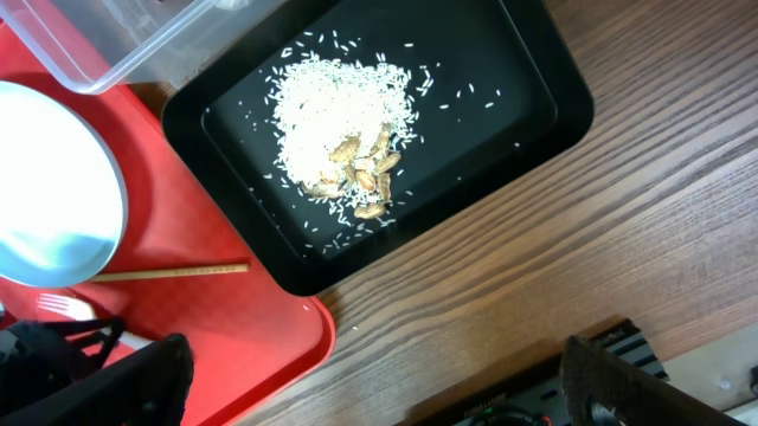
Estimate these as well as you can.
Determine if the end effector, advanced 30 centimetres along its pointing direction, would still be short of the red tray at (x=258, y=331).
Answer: No
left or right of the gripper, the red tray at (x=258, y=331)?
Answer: Left
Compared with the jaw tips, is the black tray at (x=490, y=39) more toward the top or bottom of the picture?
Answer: Top
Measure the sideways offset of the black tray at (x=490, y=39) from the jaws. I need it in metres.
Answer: 0.084 metres to the right
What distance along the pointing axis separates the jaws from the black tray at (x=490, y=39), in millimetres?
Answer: 239 millimetres
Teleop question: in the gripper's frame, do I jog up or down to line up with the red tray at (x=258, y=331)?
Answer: Down
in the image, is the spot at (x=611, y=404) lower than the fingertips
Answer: Yes
